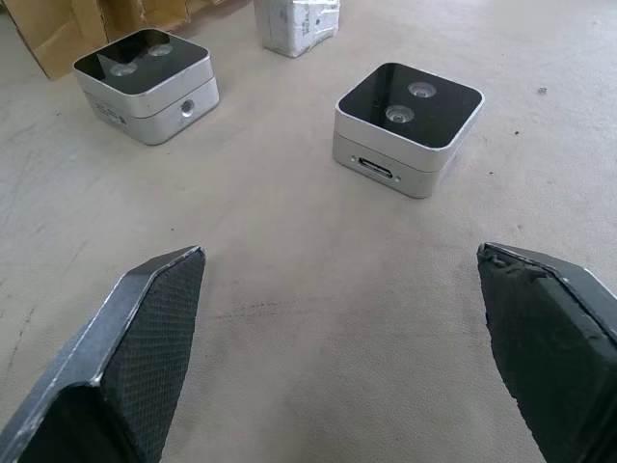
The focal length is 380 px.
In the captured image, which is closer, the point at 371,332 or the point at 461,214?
the point at 371,332

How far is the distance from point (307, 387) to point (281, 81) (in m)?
0.14

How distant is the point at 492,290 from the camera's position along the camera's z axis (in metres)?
0.09

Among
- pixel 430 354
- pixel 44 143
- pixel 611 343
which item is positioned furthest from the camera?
pixel 44 143

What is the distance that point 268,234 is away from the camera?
118 millimetres

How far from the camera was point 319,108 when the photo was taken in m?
0.16

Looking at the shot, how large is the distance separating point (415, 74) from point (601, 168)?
74 mm

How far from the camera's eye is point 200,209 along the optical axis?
0.409 feet

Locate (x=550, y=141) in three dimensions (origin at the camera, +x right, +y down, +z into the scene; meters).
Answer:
(0.094, -0.034, 0.143)

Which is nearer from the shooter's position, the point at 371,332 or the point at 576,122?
the point at 371,332

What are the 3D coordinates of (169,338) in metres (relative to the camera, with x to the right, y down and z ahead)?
(-0.027, 0.022, 0.076)

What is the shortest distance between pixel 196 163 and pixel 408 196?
0.08m

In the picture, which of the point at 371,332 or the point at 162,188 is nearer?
the point at 371,332

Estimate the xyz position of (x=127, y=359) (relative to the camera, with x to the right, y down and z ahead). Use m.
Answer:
(-0.028, 0.021, 0.061)

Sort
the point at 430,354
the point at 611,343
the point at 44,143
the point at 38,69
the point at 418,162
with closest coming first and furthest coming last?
the point at 611,343
the point at 430,354
the point at 418,162
the point at 44,143
the point at 38,69

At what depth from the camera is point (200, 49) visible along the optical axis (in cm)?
15.2

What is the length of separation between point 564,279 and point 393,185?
0.07 m

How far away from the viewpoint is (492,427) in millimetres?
84

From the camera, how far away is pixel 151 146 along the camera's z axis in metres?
0.15

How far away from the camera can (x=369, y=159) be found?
0.13m

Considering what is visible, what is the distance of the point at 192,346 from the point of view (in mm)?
96

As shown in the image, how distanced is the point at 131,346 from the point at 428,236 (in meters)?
0.09

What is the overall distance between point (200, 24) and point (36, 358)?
18.5 centimetres
